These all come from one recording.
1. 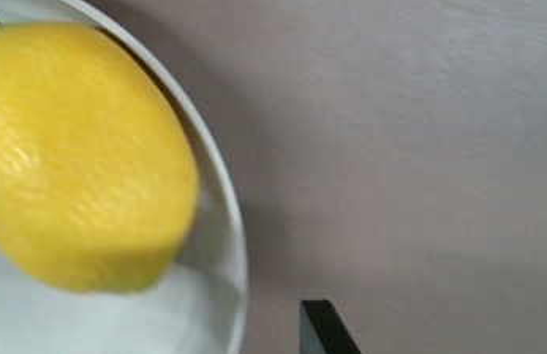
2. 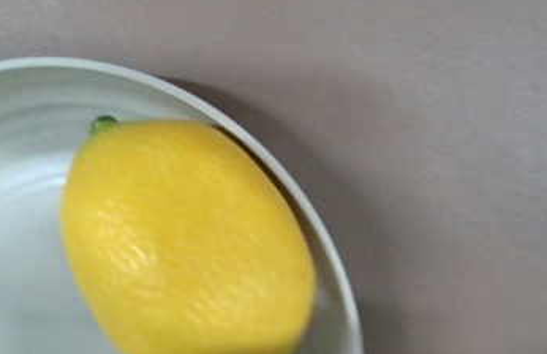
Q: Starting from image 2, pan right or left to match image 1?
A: right
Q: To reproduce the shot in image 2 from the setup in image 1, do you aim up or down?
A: up
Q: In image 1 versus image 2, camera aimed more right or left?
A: right
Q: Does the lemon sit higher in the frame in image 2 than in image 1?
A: no
